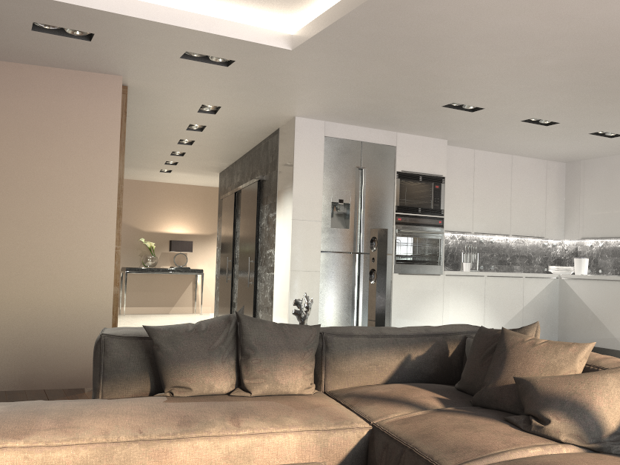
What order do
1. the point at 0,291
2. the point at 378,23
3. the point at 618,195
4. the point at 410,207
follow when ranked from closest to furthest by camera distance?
the point at 378,23 → the point at 0,291 → the point at 410,207 → the point at 618,195

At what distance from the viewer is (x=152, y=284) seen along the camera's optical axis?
494 inches

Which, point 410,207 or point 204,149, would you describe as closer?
point 410,207

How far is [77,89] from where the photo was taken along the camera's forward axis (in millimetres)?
5318

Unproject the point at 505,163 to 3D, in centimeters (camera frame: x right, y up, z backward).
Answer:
(247, 88, -809)

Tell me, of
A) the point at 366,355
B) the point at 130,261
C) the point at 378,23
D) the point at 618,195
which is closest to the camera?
the point at 366,355

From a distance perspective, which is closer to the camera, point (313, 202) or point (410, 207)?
point (313, 202)

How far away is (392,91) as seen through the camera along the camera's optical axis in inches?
215

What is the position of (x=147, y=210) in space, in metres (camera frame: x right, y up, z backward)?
(-3.05, 0.41, -12.55)

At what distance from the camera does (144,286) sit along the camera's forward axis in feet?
40.9

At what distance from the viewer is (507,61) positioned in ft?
14.8

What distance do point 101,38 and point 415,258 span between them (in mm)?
4013

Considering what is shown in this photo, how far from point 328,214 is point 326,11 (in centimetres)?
288

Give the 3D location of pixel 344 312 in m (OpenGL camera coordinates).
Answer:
(0.36, -0.83, -6.73)

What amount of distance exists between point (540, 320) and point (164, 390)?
20.0 ft

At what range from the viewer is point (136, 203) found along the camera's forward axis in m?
12.5

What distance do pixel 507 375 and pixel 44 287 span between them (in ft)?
12.5

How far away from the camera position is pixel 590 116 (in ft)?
19.6

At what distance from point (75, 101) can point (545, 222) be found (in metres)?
5.86

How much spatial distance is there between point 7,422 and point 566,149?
6.86 m

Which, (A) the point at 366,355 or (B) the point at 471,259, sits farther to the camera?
(B) the point at 471,259

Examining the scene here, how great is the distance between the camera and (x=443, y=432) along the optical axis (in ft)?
7.74

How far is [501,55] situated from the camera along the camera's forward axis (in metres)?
4.39
